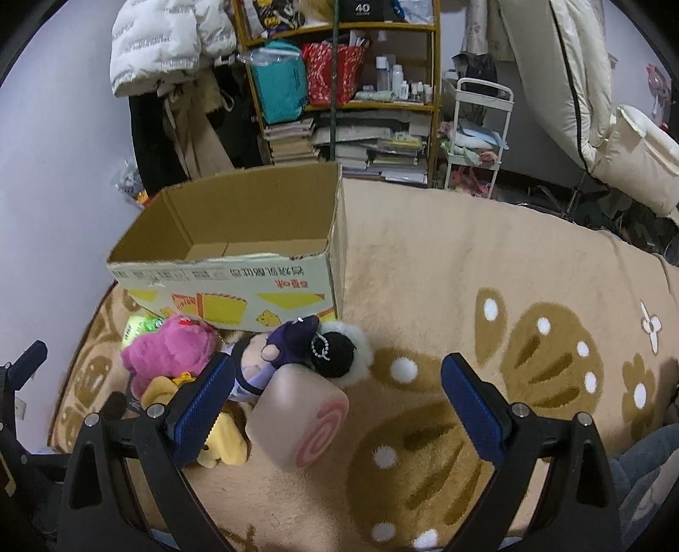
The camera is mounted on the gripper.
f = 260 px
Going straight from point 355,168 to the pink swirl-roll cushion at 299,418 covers 40in.
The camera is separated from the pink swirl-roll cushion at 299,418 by 6in.
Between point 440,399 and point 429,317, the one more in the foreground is point 440,399.
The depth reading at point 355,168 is 40in.
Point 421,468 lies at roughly 7in from the camera.
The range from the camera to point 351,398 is 9in.
